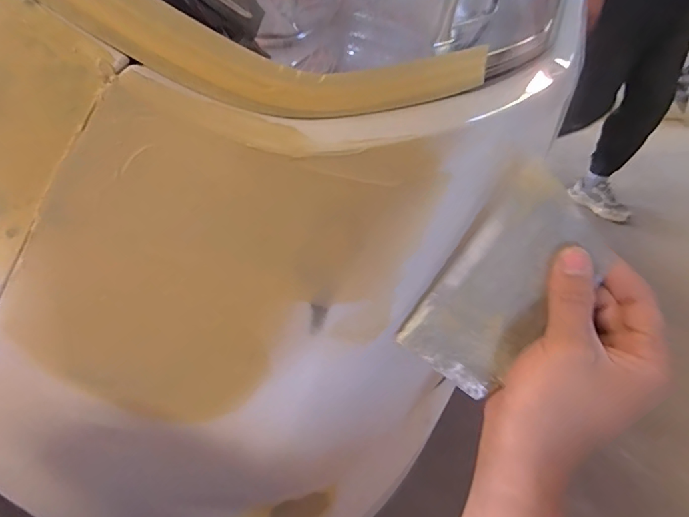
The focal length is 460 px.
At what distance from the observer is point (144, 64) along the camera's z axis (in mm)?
181

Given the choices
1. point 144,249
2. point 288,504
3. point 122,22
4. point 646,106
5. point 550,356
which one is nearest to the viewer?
point 122,22

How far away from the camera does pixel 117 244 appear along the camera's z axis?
219mm

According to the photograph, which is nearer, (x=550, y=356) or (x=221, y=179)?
(x=221, y=179)

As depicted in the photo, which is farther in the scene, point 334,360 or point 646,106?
point 646,106

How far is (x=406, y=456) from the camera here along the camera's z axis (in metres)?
0.581

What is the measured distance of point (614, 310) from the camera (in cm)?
28.0

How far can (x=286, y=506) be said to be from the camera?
0.390m

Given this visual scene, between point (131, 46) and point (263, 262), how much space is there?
10.8 centimetres

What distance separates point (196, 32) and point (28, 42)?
6.1cm

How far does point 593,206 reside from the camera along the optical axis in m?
1.929

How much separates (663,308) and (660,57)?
2.896ft

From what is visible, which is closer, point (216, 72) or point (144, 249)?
point (216, 72)

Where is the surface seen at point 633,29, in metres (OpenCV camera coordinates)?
(0.985, -0.781, 1.555)

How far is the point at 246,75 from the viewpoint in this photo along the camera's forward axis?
188 millimetres

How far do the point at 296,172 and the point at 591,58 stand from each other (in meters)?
1.830

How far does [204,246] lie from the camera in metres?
0.224

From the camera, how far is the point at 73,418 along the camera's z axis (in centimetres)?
31.2

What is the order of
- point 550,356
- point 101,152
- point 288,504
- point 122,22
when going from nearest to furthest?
point 122,22, point 101,152, point 550,356, point 288,504

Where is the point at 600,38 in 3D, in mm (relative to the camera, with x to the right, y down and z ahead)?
(899, -773, 1600)

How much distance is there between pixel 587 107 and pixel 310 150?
191.9 centimetres

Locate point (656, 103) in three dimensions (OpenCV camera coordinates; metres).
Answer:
(1.165, -0.578, 1.701)

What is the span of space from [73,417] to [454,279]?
0.273 metres
